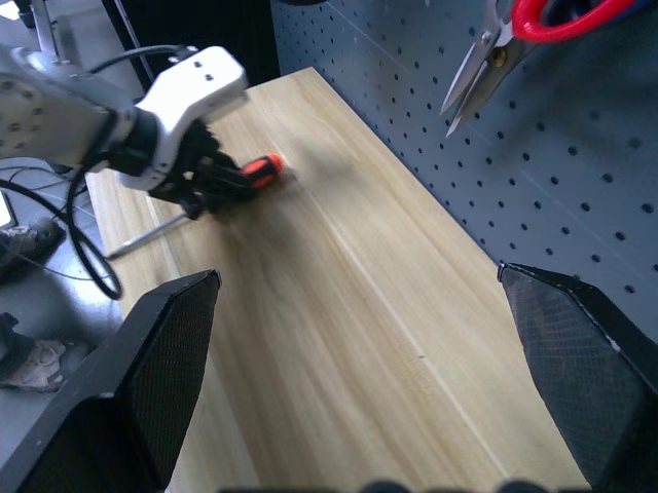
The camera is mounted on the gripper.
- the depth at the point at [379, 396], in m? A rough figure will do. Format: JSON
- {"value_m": 0.29}
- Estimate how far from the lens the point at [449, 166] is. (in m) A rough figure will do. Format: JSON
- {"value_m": 0.34}
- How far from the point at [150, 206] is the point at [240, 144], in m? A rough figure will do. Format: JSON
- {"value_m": 0.12}
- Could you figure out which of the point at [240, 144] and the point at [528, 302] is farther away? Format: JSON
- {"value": "point at [240, 144]"}
